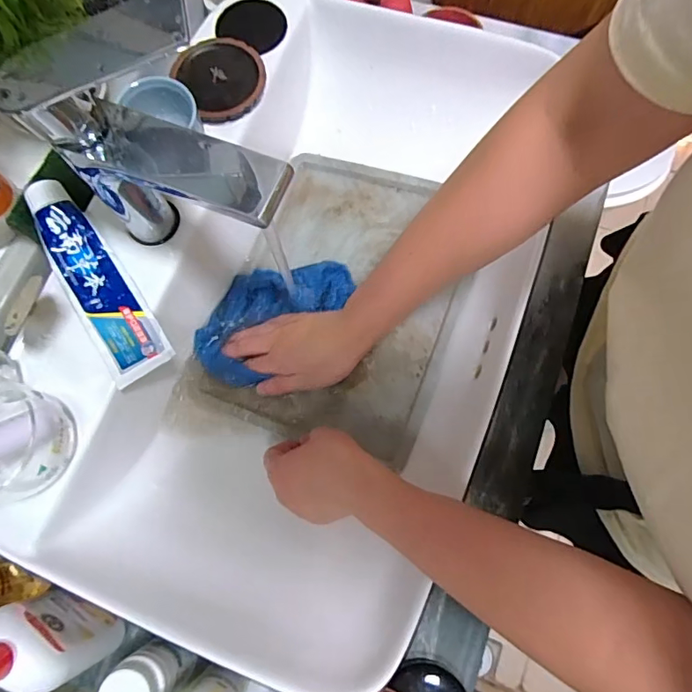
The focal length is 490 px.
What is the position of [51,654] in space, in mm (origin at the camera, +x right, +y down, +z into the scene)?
(-201, 211, 337)

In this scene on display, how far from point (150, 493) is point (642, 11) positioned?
0.483 meters

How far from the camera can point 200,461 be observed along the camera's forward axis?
19.06 inches

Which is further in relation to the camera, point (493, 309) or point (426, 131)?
point (426, 131)

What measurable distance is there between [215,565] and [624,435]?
0.331m

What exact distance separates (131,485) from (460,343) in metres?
0.330

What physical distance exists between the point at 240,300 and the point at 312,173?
177 millimetres

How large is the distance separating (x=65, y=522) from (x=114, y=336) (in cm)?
15.9

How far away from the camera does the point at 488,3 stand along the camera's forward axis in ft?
3.683

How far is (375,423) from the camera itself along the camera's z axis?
467 mm

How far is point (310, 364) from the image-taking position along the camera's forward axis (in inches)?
17.53

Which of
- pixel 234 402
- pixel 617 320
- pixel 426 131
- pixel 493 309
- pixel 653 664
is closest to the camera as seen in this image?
pixel 653 664

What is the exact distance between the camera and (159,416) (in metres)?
0.486

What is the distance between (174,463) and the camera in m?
0.475

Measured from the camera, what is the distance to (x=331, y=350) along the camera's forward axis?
0.434 meters

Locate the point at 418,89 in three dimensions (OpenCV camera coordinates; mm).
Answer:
(78, -277, 532)

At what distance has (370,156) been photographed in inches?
22.60

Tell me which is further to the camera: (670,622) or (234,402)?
(234,402)

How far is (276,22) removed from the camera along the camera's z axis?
52.9cm

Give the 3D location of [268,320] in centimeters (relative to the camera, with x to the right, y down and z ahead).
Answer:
(-8.0, -2.6, 50.5)

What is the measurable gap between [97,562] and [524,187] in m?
0.420

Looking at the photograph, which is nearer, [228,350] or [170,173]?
[170,173]

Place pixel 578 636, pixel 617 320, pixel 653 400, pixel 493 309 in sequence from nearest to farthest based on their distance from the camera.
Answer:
1. pixel 578 636
2. pixel 653 400
3. pixel 617 320
4. pixel 493 309
